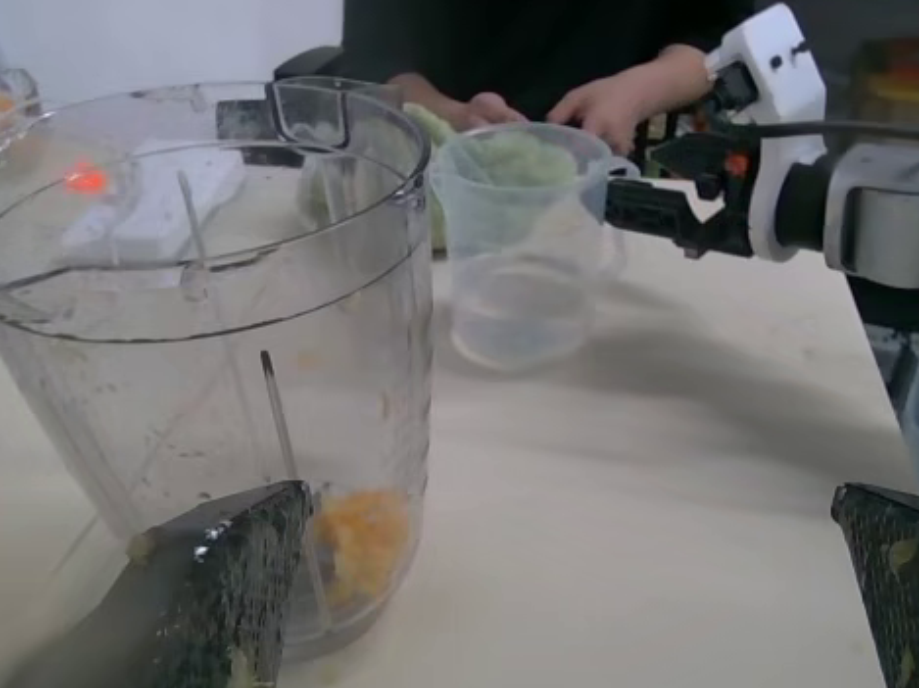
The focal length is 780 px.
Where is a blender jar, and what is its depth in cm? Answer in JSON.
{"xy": [196, 349], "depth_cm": 17.9}
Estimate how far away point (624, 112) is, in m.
0.827
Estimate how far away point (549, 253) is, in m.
0.415
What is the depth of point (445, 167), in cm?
41.1
